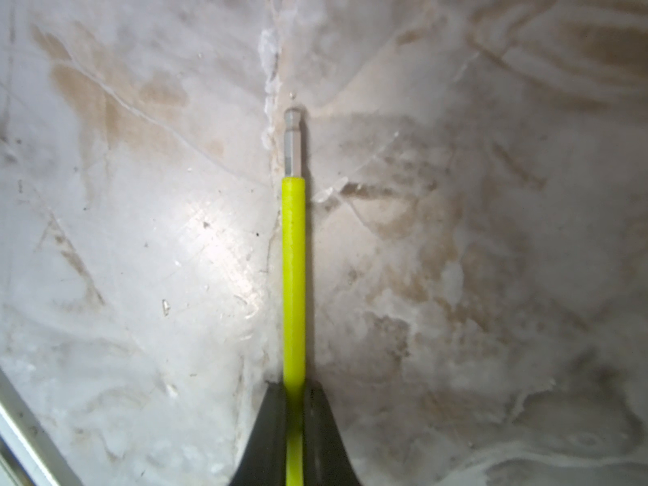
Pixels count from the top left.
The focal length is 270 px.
**Estimate the distance between the camera and the spot at pixel <602, 123>. In mm, please. Number only.**
83

**What's the camera-distance offset of the spot at pixel <160, 425> beyond the spot at pixel <220, 17> in mm? Number only.**
21

**Camera-to-spot at pixel <539, 418> range in mm? Number only.**
96

